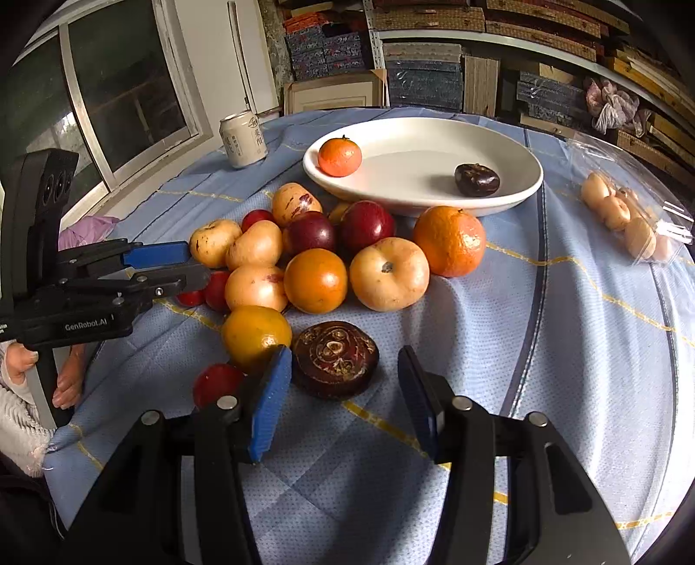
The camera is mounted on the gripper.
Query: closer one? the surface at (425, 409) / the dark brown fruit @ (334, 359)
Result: the surface at (425, 409)
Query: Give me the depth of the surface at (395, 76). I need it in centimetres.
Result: 104.5 centimetres
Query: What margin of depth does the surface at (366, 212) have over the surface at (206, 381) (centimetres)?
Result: 5.3 centimetres
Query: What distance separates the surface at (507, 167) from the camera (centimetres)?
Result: 24.0 centimetres
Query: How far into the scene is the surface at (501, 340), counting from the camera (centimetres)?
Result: 13.0 centimetres
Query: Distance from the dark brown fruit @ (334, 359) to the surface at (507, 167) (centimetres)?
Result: 28.2 centimetres
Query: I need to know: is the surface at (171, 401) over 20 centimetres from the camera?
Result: no
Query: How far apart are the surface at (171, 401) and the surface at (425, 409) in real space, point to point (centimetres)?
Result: 15.1 centimetres
